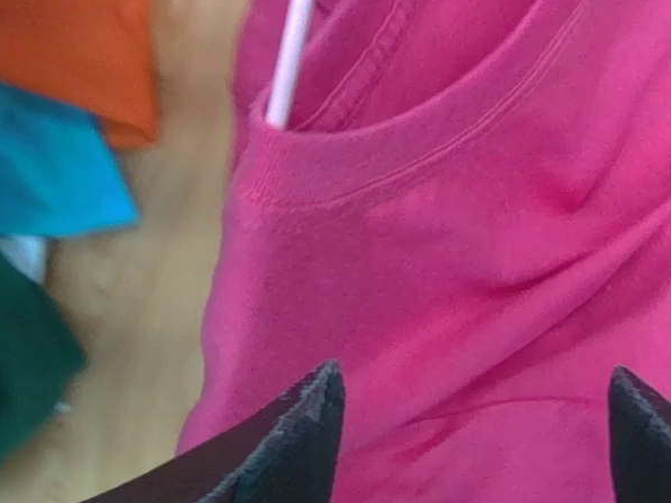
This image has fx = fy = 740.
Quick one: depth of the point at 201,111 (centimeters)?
38.6 cm.
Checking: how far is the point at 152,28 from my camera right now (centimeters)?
40.3 cm.
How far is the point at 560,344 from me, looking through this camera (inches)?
10.0 in.
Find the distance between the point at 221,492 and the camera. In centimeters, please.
8.6 cm.
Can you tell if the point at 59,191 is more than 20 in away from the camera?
No.
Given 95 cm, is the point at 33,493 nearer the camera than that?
Yes.
